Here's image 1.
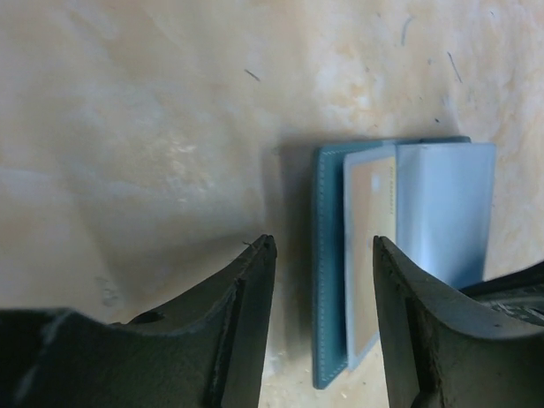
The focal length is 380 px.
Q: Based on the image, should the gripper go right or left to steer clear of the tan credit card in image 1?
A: left
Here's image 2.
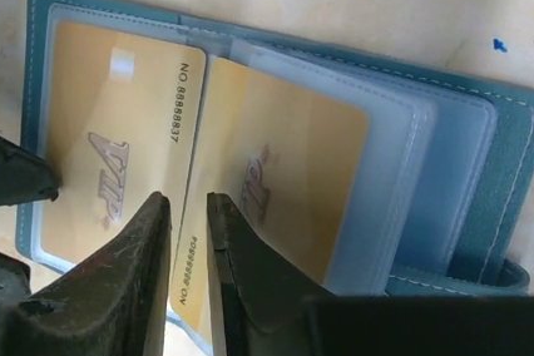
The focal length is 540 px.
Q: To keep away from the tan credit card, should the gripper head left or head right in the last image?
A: right
